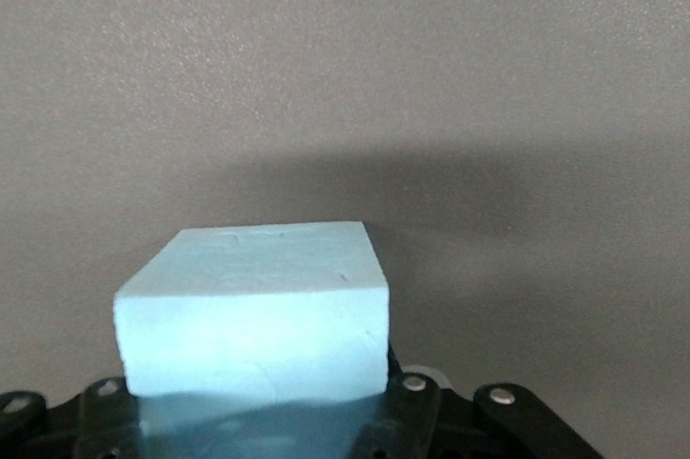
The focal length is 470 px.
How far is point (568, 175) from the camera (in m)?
0.154
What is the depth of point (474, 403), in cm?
10.9
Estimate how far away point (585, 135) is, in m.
0.152
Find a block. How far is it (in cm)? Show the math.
Position in the image: (244, 319)
Edge pixels: (116, 335), (387, 300)
Size in pixels = sqrt((387 - 116)^2 + (335 - 300)^2) = 273 px
Actual size: about 6.0 cm
Depth = focal length * actual size / size in pixels = 470 * 6.0 / 273 = 10.3 cm
